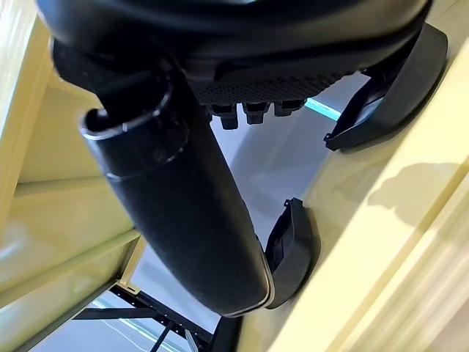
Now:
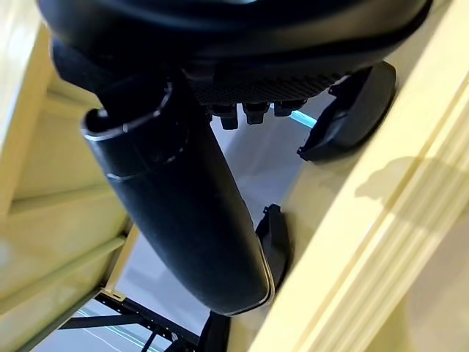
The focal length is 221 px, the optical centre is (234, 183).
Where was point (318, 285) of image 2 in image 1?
[354, 285]
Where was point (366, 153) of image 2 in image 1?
[412, 133]
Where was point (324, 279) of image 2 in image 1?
[362, 278]
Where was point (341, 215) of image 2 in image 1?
[381, 205]
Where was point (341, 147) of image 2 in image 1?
[379, 128]
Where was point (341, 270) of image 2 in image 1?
[386, 267]
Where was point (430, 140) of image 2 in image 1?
out of view
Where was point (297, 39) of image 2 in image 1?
on the gripper
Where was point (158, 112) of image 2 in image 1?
on the gripper
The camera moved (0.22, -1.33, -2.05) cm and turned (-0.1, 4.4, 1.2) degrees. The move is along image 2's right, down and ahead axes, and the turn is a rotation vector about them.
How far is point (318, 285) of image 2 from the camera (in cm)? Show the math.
In image 1: (354, 285)
Lens distortion: small
Corrected for the turn = (354, 285) rotated by (0.1, -4.4, -1.2) degrees = (335, 278)
Disparity in x = 335 − 318 = 17 px
Pixels from centre = 335 − 234 = 101 px
Depth = (focal length × move right − pixels from centre × move ahead) ÷ disparity = (221 × 0.22 − 101 × (-2.05)) ÷ 17 = (48.62 − (-207.05)) ÷ 17 = 255.67 ÷ 17 = 15.0 cm
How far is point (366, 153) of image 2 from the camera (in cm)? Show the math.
In image 1: (412, 133)
Lens distortion: small
Corrected for the turn = (412, 133) rotated by (0.1, -4.4, -1.2) degrees = (385, 132)
Disparity in y = 132 − 153 = -21 px
Pixels from centre = 132 − 183 = -51 px
Depth = (focal length × move down − pixels from centre × move ahead) ÷ disparity = (221 × (-1.33) − (-51) × (-2.05)) ÷ (-21) = (-293.93 − 104.55) ÷ (-21) = -398.48 ÷ (-21) = 19.0 cm
